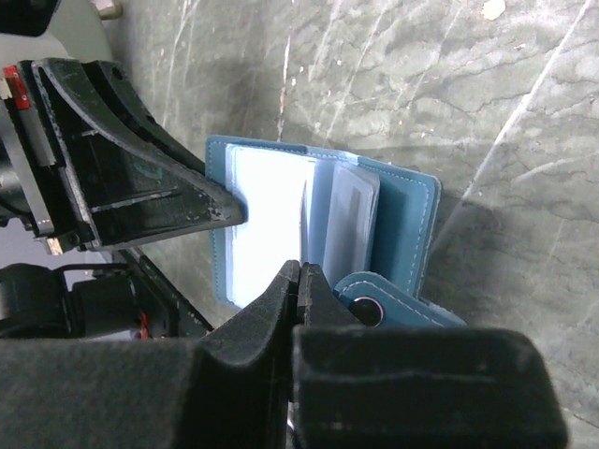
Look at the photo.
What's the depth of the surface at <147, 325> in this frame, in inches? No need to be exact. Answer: 17 in
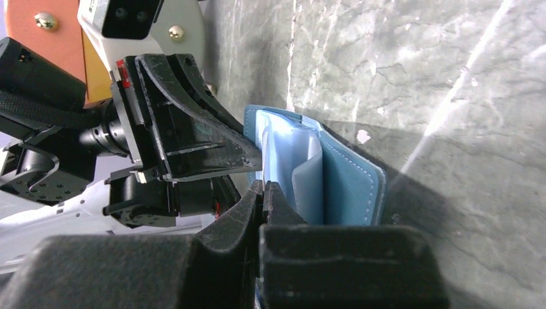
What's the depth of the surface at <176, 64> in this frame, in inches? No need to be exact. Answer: 9 in
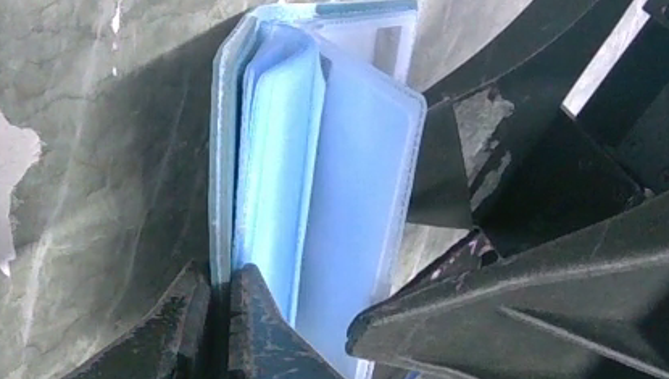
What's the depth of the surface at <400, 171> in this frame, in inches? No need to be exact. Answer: 6 in
